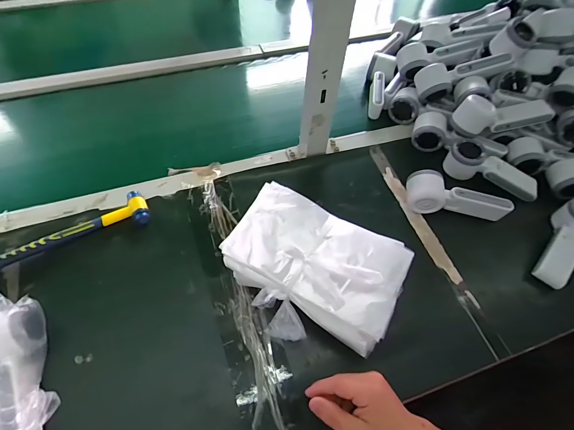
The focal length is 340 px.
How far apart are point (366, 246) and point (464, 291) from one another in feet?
0.561

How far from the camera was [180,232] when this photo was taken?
0.531 metres

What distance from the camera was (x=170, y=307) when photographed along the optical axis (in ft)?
1.572

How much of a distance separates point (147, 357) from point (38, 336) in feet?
0.438

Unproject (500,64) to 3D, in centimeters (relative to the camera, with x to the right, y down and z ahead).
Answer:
(38.4, -27.1, 60.6)

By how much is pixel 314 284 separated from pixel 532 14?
2.196 ft

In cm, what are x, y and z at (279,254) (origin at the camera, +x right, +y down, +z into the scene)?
(-1.0, 5.4, 45.0)

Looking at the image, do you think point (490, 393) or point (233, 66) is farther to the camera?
point (490, 393)

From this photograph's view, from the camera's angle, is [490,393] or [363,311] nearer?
[363,311]

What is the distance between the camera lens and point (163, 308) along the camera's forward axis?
18.85 inches

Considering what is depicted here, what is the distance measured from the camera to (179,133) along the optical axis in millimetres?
645

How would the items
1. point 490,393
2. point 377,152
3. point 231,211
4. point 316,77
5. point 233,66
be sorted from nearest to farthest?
point 316,77 < point 231,211 < point 377,152 < point 233,66 < point 490,393

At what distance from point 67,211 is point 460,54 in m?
0.779

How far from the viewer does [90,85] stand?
710mm

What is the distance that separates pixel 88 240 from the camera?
501mm

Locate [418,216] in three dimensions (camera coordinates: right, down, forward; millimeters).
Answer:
(220, 3, 564)

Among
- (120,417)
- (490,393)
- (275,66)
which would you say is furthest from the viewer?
(275,66)

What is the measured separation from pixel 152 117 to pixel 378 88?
0.462 metres

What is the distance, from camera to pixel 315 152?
0.610 meters

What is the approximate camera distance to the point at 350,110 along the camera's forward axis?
733 mm

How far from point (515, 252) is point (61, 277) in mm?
680

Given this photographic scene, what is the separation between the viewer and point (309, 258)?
1.464 ft

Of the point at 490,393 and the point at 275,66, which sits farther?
the point at 275,66
